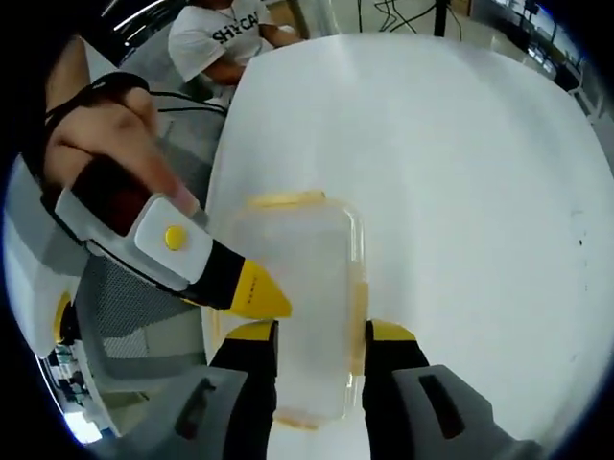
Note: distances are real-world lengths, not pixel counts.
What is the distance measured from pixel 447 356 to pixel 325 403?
14.0cm

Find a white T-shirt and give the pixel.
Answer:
[225,38]

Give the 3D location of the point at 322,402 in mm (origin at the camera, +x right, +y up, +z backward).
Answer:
(9, -186, -167)

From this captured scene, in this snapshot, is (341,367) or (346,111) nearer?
(341,367)

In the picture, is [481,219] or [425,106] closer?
[481,219]

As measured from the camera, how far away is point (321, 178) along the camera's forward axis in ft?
0.720

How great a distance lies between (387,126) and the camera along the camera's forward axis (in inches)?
8.43

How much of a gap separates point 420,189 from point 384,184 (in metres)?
0.040

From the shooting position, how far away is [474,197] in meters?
0.172

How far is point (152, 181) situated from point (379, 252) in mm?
184

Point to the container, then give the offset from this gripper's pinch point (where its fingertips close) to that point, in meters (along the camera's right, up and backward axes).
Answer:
(302, 307), offset (-0.024, -0.019, -0.068)

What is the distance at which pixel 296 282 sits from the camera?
203 mm

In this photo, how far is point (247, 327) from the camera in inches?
3.82

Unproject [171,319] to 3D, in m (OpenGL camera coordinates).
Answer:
(-0.200, -0.120, -0.212)

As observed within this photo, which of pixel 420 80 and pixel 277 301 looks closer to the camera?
pixel 277 301

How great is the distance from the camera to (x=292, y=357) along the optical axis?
0.613 feet

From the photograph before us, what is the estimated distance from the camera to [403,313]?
171 mm

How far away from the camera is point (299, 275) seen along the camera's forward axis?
20.3cm

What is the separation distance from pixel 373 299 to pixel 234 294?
0.143 m
